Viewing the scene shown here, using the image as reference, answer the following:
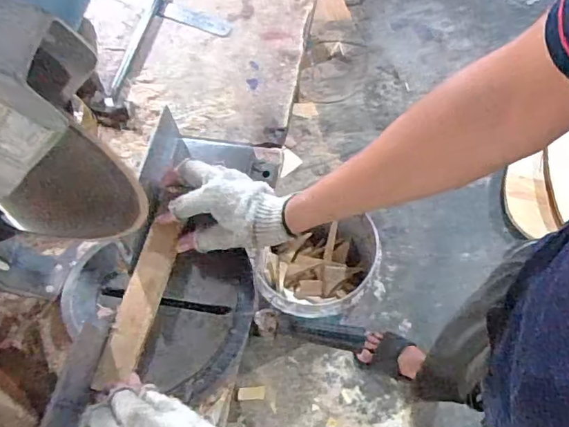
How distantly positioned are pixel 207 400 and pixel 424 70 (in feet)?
4.57

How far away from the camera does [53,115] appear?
234 mm

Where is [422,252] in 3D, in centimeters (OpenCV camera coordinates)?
(38.2, 10.8, 138.6)

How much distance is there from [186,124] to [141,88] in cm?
9.8

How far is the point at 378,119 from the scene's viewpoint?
1579 millimetres

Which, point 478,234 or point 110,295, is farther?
point 478,234

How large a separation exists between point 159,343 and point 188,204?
0.15 metres

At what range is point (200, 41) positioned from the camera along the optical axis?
80.8cm

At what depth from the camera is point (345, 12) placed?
1737 millimetres

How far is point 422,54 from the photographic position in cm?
168.3

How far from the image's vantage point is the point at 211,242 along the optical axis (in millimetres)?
582

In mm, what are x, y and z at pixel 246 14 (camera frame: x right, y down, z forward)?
(-62, -326, 834)

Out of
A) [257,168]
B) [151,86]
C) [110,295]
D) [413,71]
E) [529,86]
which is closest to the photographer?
[529,86]

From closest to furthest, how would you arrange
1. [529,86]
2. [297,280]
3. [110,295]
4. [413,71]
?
[529,86] < [110,295] < [297,280] < [413,71]

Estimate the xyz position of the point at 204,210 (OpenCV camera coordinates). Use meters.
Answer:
(-0.089, -0.003, 0.565)

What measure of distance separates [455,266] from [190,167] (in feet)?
3.28

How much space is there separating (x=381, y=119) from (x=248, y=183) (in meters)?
1.09

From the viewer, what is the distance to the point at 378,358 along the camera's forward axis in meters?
1.28

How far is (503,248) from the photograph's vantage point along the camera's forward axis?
137.7cm

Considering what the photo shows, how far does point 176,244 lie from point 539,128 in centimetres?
39.3

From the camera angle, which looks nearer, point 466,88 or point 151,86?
point 466,88

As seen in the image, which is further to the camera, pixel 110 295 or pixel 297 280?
pixel 297 280

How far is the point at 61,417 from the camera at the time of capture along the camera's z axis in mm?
472
